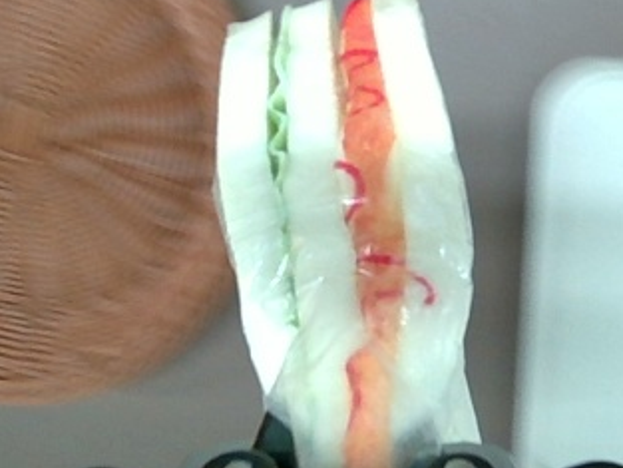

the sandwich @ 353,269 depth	14.2cm
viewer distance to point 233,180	15.7cm
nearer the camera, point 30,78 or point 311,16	point 311,16
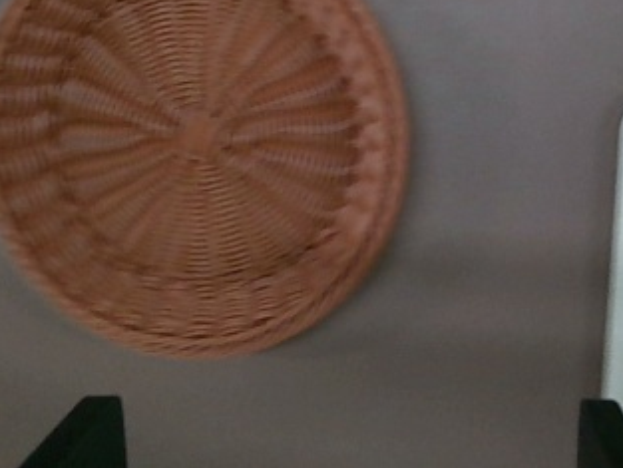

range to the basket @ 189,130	55.7cm
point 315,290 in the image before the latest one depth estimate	14.1cm
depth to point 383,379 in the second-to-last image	13.1cm
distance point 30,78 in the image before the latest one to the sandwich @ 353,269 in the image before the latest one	36.7cm
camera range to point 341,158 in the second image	53.7cm
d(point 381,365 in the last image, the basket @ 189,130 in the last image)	21.9cm
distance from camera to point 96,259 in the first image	47.1cm
